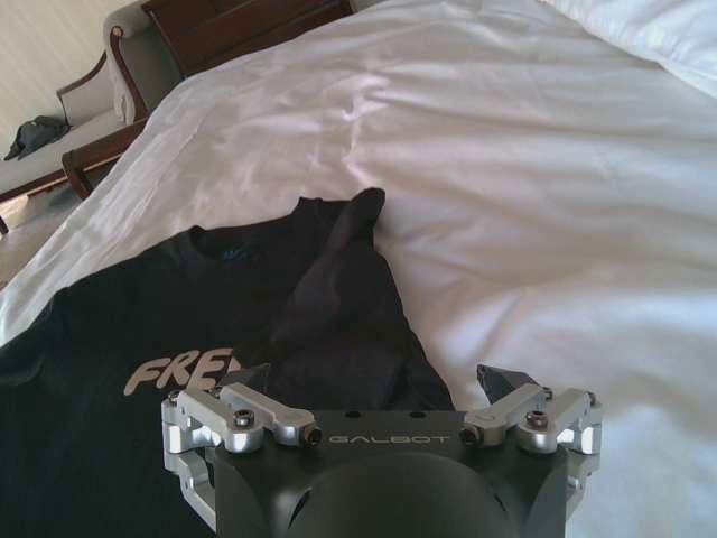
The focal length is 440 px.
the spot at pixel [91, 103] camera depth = 3309 millimetres
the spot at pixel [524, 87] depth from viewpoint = 552 millimetres
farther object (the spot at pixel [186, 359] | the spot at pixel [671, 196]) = the spot at pixel [186, 359]
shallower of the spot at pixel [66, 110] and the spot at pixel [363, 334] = the spot at pixel [363, 334]
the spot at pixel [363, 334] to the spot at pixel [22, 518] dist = 317 millimetres
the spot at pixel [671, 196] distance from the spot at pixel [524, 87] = 274 millimetres
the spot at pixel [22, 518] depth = 355 millimetres
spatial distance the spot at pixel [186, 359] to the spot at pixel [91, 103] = 3674 millimetres
